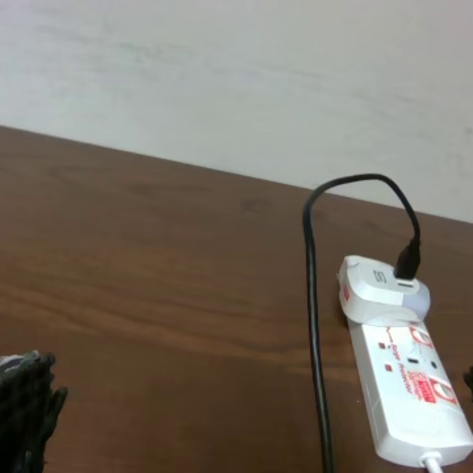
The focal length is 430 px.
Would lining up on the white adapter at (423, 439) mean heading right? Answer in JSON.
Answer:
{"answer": true}
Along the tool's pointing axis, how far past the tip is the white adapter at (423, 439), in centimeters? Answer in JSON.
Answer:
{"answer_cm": 11.4}
